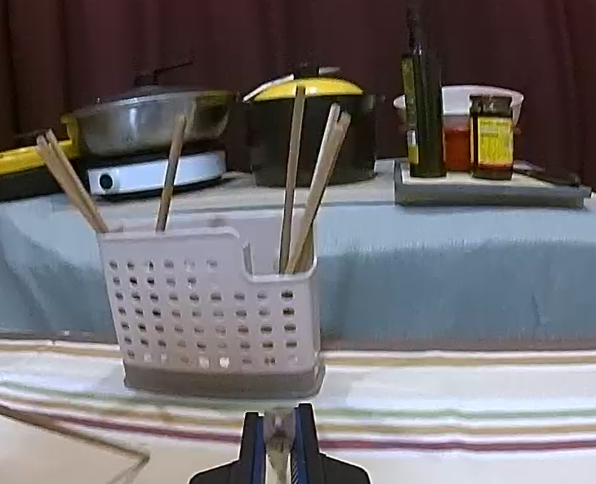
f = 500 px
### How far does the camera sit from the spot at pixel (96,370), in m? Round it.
Around 0.48 m.

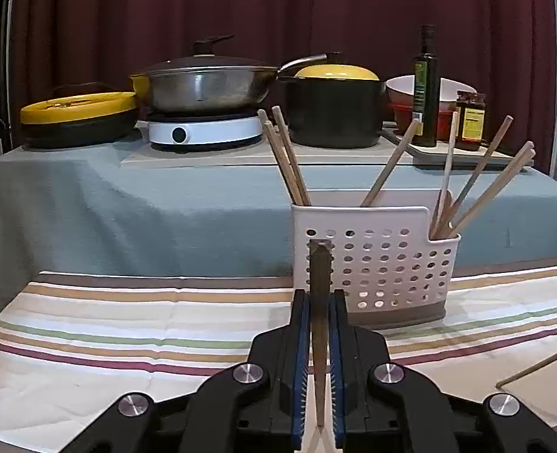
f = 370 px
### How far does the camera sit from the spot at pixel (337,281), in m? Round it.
Around 0.38 m.

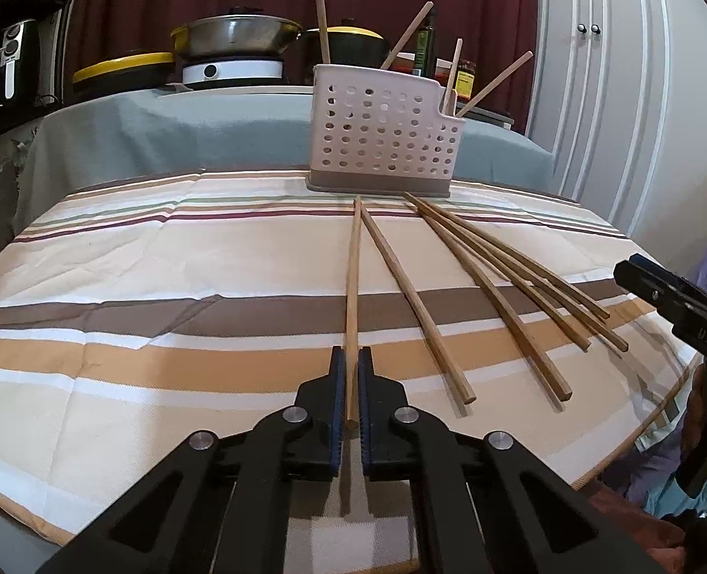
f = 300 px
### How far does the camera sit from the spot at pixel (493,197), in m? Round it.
Around 0.41 m.

